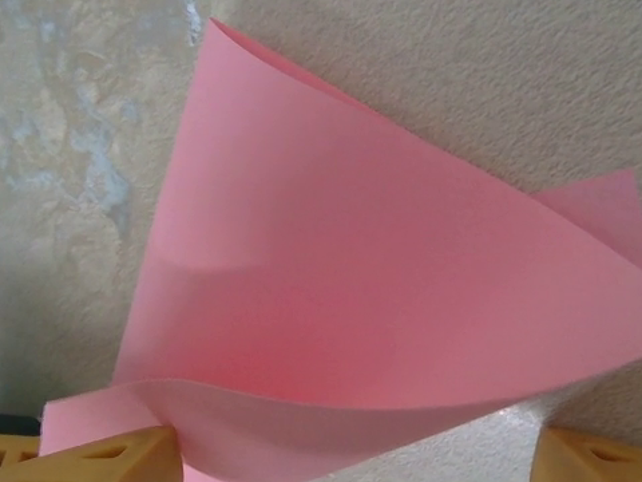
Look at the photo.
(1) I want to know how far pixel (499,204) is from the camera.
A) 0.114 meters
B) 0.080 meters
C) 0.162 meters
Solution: B) 0.080 meters
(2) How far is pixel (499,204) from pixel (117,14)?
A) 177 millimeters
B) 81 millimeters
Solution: B) 81 millimeters
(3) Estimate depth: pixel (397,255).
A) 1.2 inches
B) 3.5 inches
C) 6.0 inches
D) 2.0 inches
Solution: B) 3.5 inches
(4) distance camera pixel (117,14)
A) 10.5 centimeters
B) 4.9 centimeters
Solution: A) 10.5 centimeters
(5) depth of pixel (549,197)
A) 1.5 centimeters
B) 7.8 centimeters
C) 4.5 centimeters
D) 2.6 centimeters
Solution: B) 7.8 centimeters
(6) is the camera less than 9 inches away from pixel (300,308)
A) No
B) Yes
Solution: B) Yes
